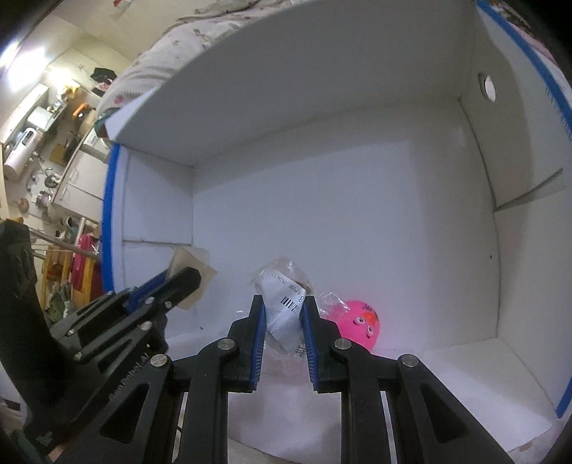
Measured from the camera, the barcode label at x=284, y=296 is 11.8 cm away.
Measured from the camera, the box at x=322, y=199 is 18.2 cm away.
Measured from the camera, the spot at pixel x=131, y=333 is 8.7 cm away.
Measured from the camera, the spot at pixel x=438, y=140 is 13.3 cm away.
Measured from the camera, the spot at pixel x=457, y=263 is 12.9 cm away.
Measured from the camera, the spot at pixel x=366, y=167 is 16.4 cm away.
